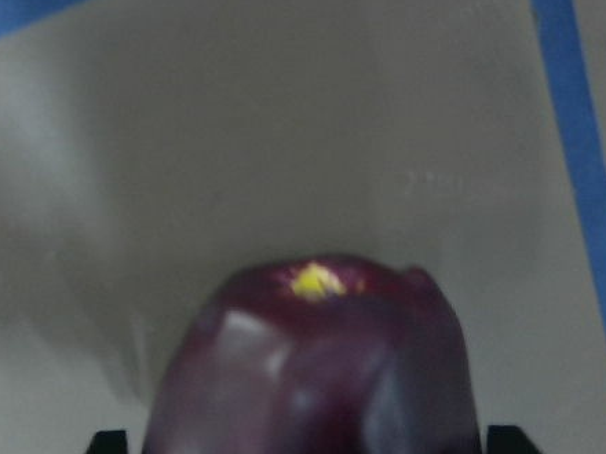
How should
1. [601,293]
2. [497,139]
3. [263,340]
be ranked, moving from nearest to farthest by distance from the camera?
[263,340] → [497,139] → [601,293]

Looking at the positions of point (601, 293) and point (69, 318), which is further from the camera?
point (601, 293)

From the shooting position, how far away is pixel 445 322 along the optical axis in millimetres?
168

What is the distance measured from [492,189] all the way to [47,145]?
0.110 meters

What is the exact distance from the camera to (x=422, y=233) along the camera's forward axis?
168 mm

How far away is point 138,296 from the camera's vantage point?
6.26 inches

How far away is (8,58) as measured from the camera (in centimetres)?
13.4

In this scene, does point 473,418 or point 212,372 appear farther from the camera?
point 473,418

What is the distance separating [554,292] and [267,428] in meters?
0.094

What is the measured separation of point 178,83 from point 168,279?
0.161 feet

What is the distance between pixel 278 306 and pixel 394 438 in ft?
0.124

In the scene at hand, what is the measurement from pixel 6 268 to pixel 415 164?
10.3cm

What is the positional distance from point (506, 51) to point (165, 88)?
0.081 m

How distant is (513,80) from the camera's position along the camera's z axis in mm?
158

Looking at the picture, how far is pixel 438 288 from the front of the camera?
17.2 cm

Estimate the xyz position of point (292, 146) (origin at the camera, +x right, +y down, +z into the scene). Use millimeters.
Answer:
(-3, -19, 153)

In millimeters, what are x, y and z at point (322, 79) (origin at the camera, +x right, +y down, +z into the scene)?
(5, -34, 149)

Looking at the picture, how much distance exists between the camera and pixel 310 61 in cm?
14.7

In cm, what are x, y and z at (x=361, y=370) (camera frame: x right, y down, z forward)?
(1.2, 3.1, 13.8)

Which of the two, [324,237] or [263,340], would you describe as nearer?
[263,340]

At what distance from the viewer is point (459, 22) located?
151 millimetres

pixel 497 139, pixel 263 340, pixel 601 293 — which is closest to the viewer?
pixel 263 340

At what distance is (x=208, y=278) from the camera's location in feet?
0.528
